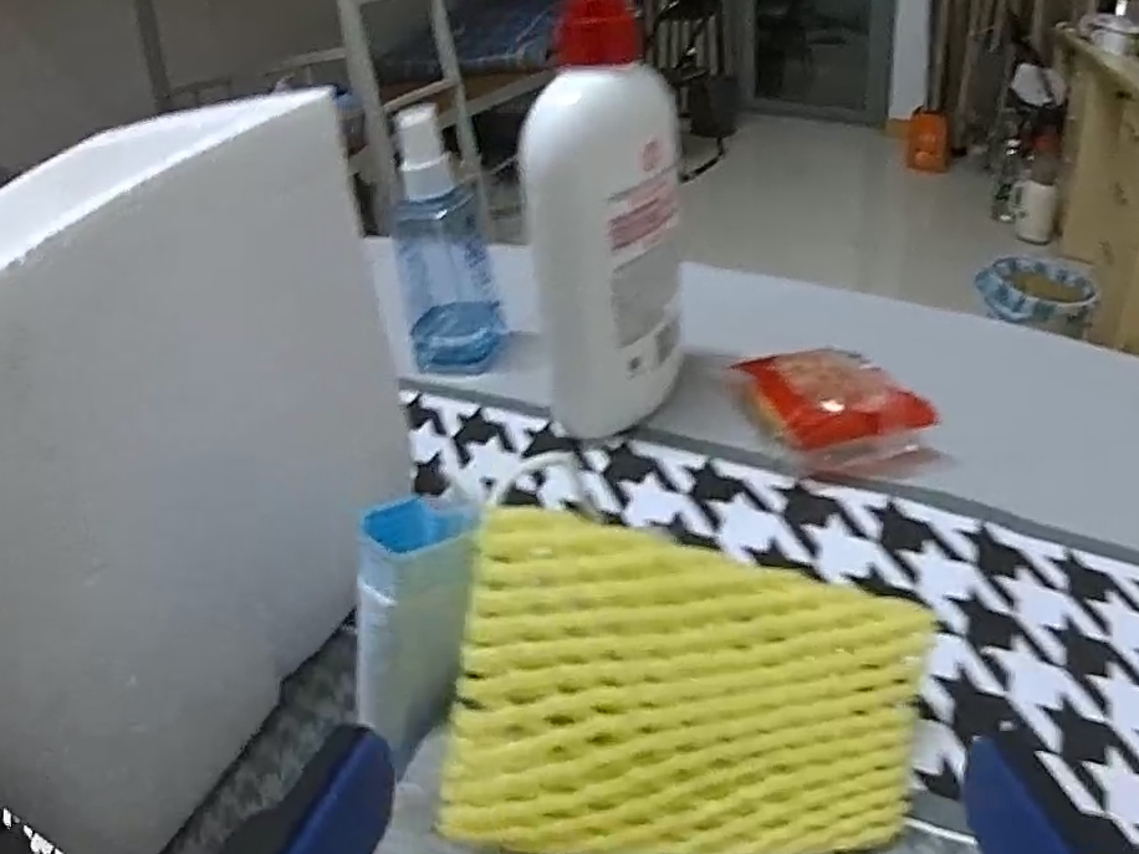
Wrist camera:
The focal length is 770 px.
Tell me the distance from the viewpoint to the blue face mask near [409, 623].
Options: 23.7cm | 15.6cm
15.6cm
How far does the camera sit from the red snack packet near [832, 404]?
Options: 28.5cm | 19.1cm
28.5cm
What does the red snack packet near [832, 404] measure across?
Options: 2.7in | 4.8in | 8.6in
2.7in
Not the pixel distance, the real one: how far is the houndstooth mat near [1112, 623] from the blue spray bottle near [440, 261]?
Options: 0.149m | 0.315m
0.315m
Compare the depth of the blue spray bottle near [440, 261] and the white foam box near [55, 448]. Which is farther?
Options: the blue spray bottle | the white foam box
the blue spray bottle
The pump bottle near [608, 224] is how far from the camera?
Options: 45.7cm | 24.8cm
24.8cm
